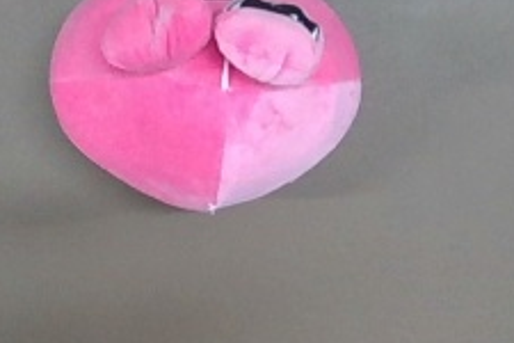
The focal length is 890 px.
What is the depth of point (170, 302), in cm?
63.9
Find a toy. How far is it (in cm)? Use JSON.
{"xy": [209, 92], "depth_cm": 46.1}
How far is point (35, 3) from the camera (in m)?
0.601
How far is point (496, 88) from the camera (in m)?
0.614
